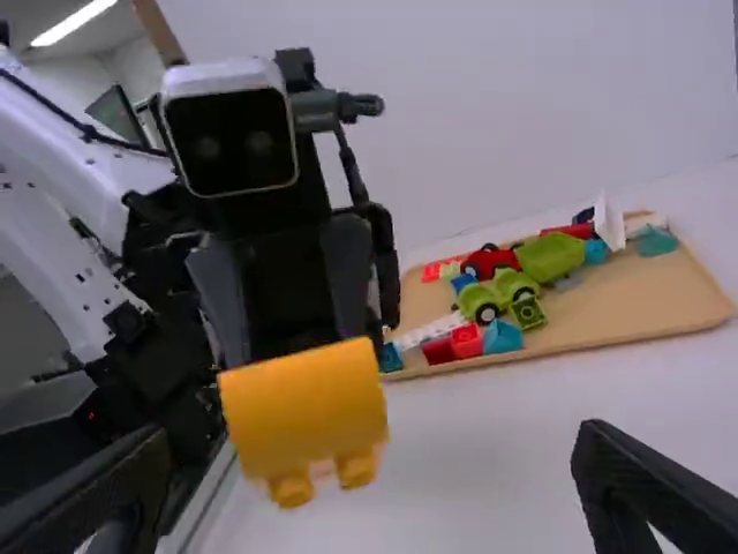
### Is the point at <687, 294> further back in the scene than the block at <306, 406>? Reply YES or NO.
YES

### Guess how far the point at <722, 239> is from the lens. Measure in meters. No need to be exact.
About 0.52 meters from the camera.

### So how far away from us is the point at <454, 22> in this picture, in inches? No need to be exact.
About 26 inches.

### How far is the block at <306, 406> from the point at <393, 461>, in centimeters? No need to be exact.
It comes to 37 centimeters.

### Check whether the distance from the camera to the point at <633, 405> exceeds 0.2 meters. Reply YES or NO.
YES

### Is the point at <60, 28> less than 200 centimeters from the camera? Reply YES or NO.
NO

